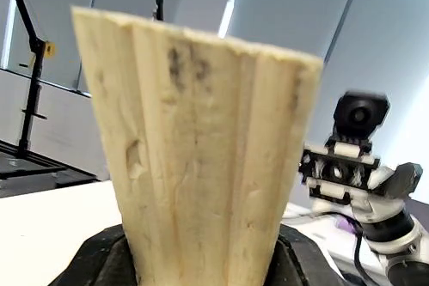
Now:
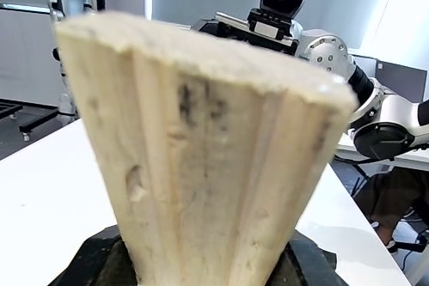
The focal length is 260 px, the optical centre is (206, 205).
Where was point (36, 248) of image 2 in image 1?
[14, 278]
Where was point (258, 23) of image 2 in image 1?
moved
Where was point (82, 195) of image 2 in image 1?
hidden
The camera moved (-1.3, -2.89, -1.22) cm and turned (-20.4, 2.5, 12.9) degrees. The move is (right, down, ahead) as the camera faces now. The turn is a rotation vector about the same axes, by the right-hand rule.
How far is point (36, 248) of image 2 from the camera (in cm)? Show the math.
Match in image 1: (14, 278)
Lens distortion: small
Corrected for the turn = (14, 278) rotated by (20.4, -2.5, -12.9) degrees = (19, 226)
Parallax in y = 226 - 248 = -22 px
Pixels from centre = 226 - 205 = 21 px
Depth = (focal length * move down - pixels from centre * move ahead) / parallax = (260 * (-2.89) - 21 * (-1.22)) / (-22) = (-751.4 - (-25.62)) / (-22) = -725.78 / (-22) = 33.0 cm
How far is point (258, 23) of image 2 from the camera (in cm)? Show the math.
Match in image 1: it moved, so can't triangulate
Depth ≈ 21.1 cm
